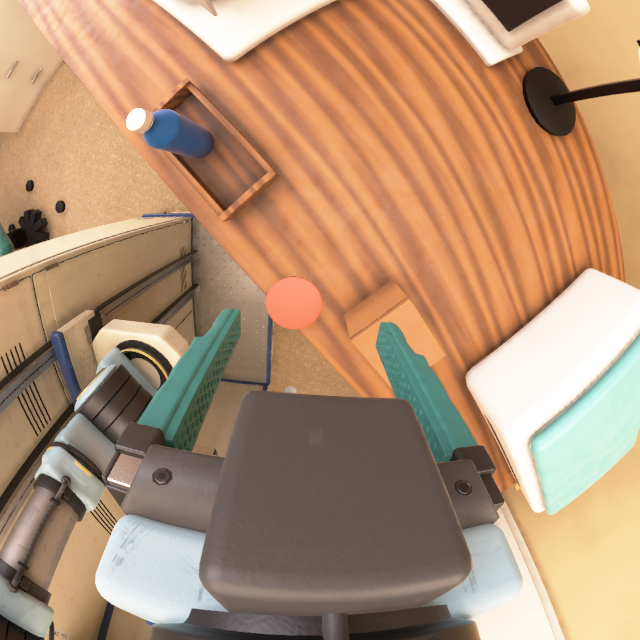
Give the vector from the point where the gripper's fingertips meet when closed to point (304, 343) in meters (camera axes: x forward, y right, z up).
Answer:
(1.259, -0.070, -0.111)

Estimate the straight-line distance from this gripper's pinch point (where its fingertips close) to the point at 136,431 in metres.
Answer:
0.115

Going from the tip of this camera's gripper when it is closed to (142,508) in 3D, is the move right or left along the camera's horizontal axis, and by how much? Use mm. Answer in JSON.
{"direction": "left", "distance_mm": 29}

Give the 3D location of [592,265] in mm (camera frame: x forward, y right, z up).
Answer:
(497, 691, 138)

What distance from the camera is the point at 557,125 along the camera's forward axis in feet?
1.168

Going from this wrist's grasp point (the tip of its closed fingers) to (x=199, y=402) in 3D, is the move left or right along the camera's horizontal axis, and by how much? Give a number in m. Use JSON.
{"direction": "left", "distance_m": 0.037}

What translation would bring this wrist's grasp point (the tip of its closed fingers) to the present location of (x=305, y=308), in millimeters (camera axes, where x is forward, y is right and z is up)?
(351, -20, 25)

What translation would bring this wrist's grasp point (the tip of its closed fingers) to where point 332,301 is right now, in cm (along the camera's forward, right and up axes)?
(35.2, 2.8, 3.8)

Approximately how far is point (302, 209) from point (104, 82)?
0.500 metres

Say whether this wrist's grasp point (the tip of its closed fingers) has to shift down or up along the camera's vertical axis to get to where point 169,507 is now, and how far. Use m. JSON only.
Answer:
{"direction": "down", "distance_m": 0.032}

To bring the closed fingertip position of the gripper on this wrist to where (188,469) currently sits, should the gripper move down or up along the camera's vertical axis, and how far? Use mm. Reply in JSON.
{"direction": "down", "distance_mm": 27}

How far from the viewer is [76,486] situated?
211mm

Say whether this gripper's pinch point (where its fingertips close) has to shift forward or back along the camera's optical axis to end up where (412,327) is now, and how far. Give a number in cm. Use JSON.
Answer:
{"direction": "forward", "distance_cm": 26.4}

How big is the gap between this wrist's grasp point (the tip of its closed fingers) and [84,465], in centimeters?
33.5

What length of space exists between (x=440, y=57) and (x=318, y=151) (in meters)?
0.302

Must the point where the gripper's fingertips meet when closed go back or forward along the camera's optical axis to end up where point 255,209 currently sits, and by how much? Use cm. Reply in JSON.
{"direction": "forward", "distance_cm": 28.1}

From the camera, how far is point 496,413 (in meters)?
0.452

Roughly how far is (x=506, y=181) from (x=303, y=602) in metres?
0.617

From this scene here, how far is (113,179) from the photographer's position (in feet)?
3.415

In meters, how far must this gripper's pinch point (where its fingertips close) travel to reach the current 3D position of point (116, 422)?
0.341
